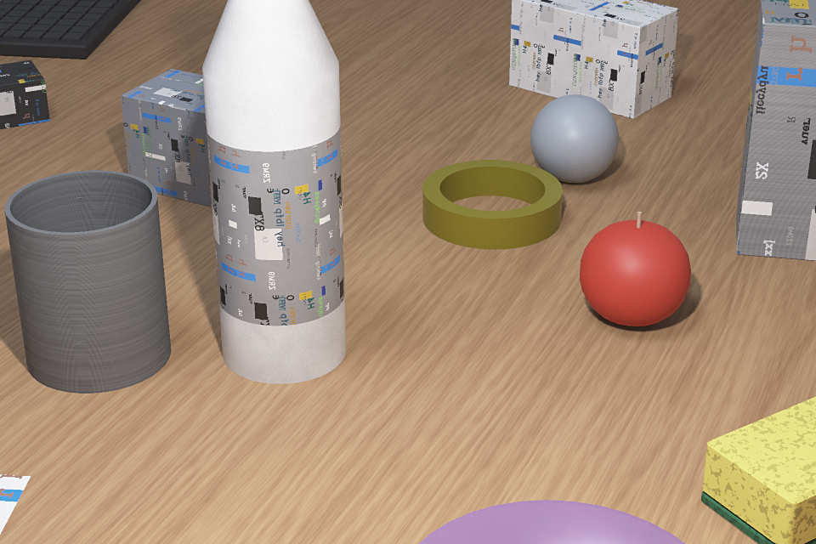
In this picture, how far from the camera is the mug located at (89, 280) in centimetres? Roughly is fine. 84
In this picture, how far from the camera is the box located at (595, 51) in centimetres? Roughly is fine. 124
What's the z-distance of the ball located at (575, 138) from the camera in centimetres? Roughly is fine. 109
